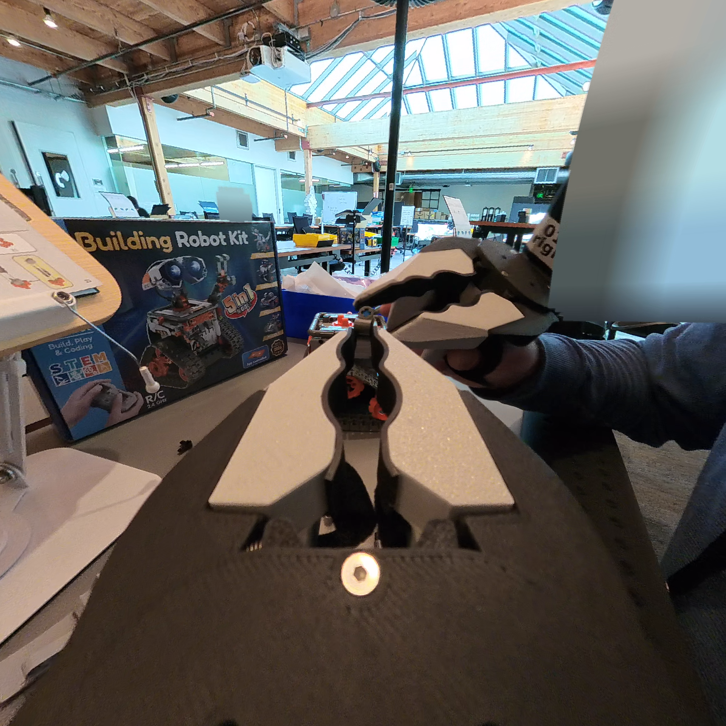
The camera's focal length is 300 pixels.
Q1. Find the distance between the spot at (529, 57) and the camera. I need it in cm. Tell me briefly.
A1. Relative to the camera, the spot at (529, 57) sits at a depth of 467.6 cm.

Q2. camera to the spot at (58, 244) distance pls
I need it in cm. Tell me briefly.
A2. The spot at (58, 244) sits 26.8 cm from the camera.

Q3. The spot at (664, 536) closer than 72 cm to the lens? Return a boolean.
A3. False

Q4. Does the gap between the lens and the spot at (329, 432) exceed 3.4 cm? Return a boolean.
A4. True

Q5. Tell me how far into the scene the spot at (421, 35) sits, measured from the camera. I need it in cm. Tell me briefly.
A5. The spot at (421, 35) lies at roughly 341.3 cm from the camera.

